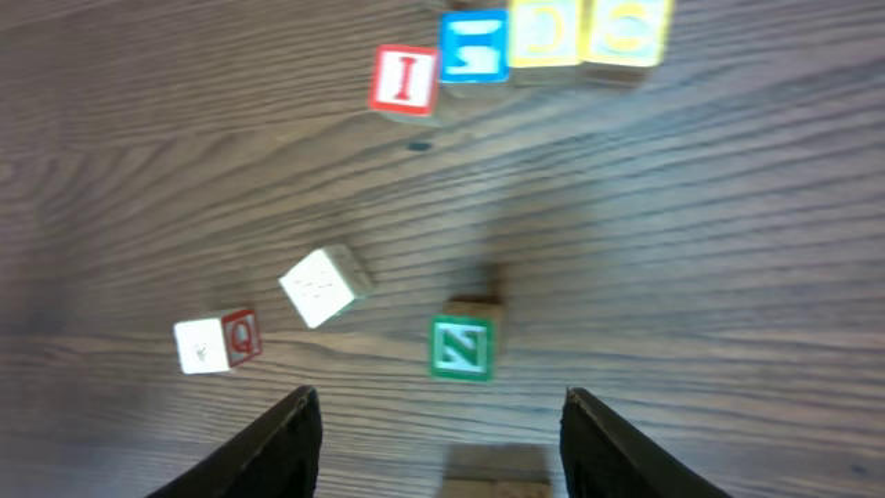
- If this photo were flipped upside down, would the yellow block near 625,26 appear above the teal-sided cube near 465,329?
- no
- If the photo were cut vertically halfway between the yellow block near 625,26 and the pale block near 327,282, would the pale block near 327,282 be on the right or left piece?
- left
- Suppose the robot is aiming for the yellow block near 625,26 but is positioned above the teal-sided cube near 465,329 by mistake. To fix this, should it move right or left?
- right
- If you cut out the teal-sided cube near 465,329 and the pale block near 327,282 and pasted them in a row reversing their left-to-right order, which would be leftmost, the pale block near 327,282 or the teal-sided cube near 465,329?
- the teal-sided cube
